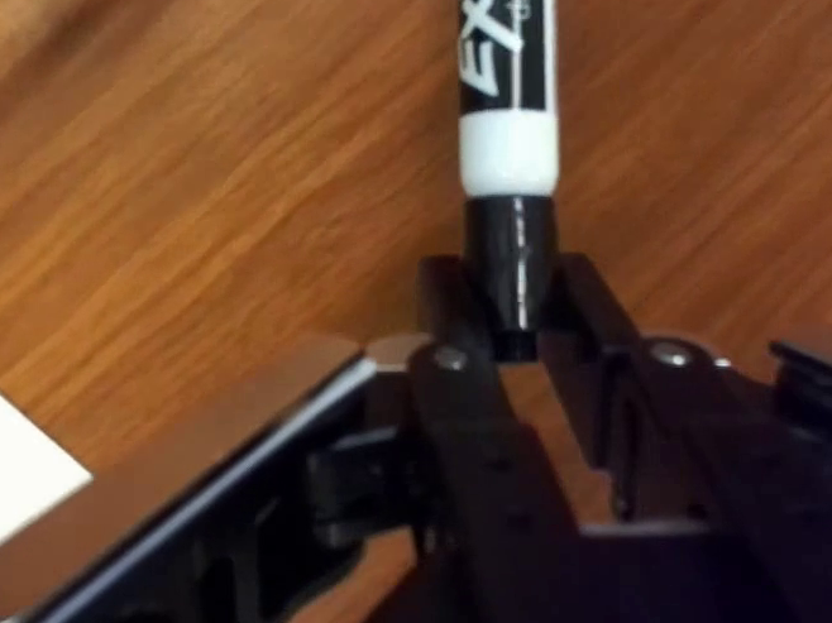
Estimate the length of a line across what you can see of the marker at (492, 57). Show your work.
Real span ≈ 1.7 cm
Opposite edges: (457, 58), (554, 56)
Apparent span = √((554 − 457)² + (58 − 56)²) = 97 px
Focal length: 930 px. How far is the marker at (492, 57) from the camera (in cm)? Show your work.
Distance = focal length × real span / apparent span = 930 × 1.7 / 97 = 16.3 cm
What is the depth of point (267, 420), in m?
0.112
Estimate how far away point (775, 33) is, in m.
0.199
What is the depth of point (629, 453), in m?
0.115
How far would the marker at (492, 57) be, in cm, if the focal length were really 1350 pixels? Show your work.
Distance = focal length × real span / apparent span = 1350 × 1.7 / 97 = 23.7 cm
